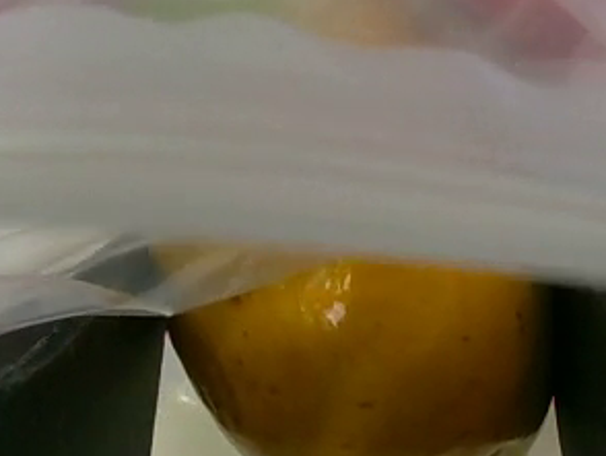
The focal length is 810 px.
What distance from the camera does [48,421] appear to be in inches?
3.48

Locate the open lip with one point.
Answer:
(343,133)

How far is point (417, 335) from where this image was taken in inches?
4.33

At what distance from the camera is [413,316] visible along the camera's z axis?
110mm

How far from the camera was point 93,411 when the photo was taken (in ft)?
0.33

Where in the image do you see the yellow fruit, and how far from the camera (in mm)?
(353, 380), 110 mm

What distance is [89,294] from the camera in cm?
11.4

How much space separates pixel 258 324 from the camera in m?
0.11

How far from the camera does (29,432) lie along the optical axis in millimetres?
84

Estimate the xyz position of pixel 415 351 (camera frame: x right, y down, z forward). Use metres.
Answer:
(0.015, 0.016, 0.110)

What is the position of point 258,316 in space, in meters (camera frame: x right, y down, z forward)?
(-0.006, 0.012, 0.113)

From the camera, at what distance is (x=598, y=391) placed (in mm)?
109

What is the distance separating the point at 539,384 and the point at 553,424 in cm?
5.1
